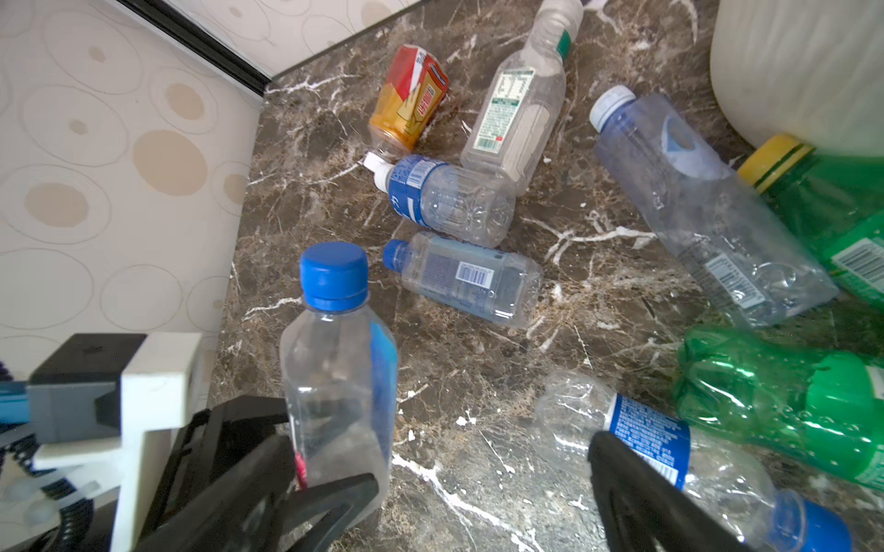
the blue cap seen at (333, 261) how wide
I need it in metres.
0.029 meters.
